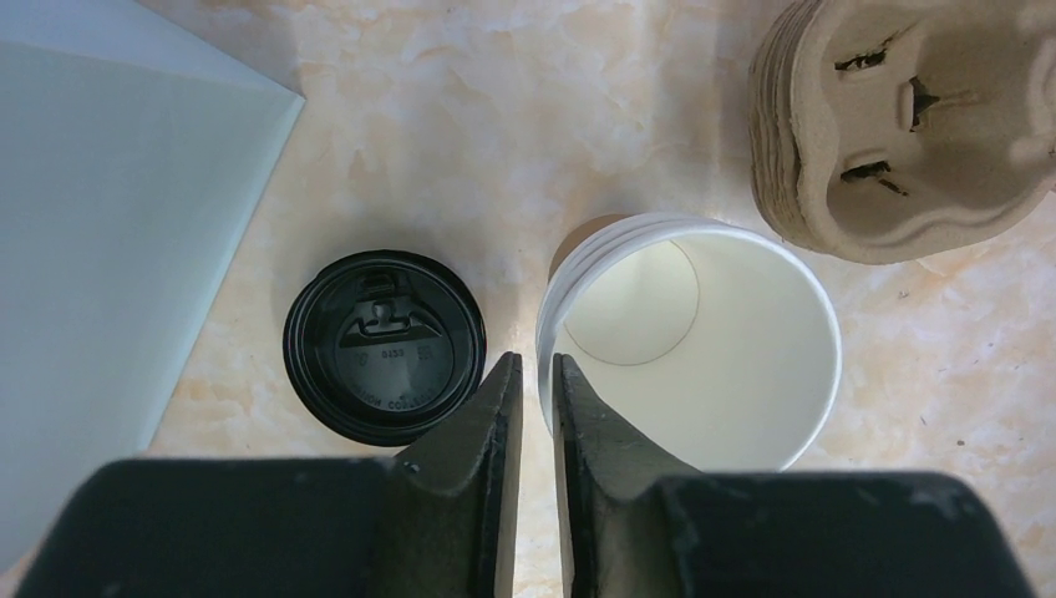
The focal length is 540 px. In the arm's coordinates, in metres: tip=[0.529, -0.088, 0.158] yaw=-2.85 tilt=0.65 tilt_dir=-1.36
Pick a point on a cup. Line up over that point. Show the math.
Cup: pixel (697, 393)
Going straight down, the gripper lands at: (520, 280)
Error right in the image ≈ 0.061 m
Error up in the image ≈ -0.024 m
Image right, in the arm's axes = (cos(yaw), sin(yaw)) = (cos(-2.85), sin(-2.85)) = (-0.958, -0.287)
Image up, in the arm's axes = (-sin(yaw), cos(yaw)) = (0.287, -0.958)
Move = error right · image right + error up · image up = 0.061 · (-0.958, -0.287) + (-0.024) · (0.287, -0.958) = (-0.065, 0.005) m
Target = tip + move = (0.529, -0.088) + (-0.065, 0.005) = (0.464, -0.083) m
Distance to move = √((-0.065)² + 0.005²) = 0.065 m
Lined up before moving (within 0.02 m)? 0.065 ≥ 0.02, so no
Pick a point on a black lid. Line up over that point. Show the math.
Black lid: pixel (382, 336)
Going straight down, the gripper lands at: (520, 280)
Error right in the image ≈ -0.068 m
Error up in the image ≈ -0.024 m
Image right, in the arm's axes = (cos(yaw), sin(yaw)) = (cos(-2.85), sin(-2.85)) = (-0.958, -0.287)
Image up, in the arm's axes = (-sin(yaw), cos(yaw)) = (0.287, -0.958)
Move = error right · image right + error up · image up = -0.068 · (-0.958, -0.287) + (-0.024) · (0.287, -0.958) = (0.058, 0.043) m
Target = tip + move = (0.529, -0.088) + (0.058, 0.043) = (0.587, -0.045) m
Distance to move = √(0.058² + 0.043²) = 0.072 m
Lined up before moving (within 0.02 m)? 0.072 ≥ 0.02, so no
